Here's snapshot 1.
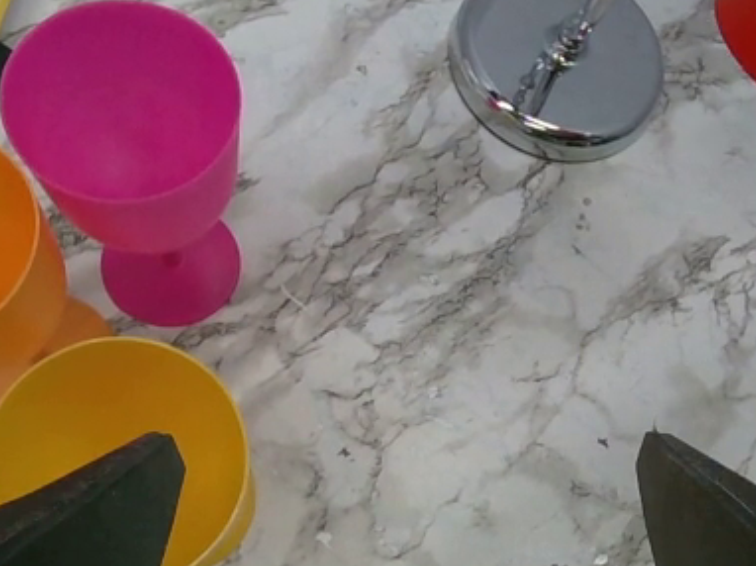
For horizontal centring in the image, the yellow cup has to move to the right.
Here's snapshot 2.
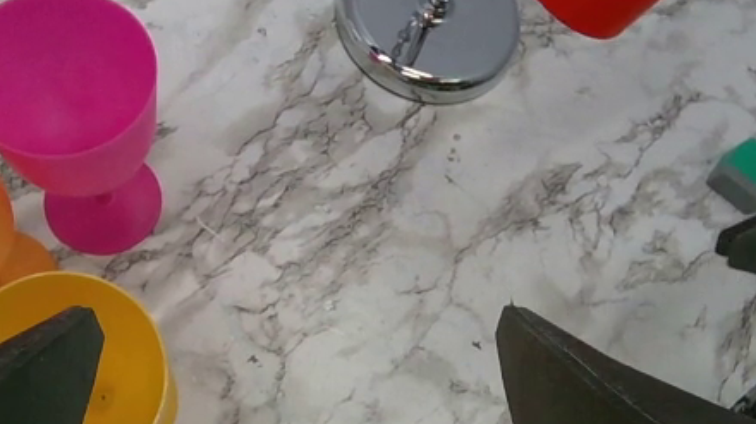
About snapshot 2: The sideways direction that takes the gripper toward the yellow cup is left.
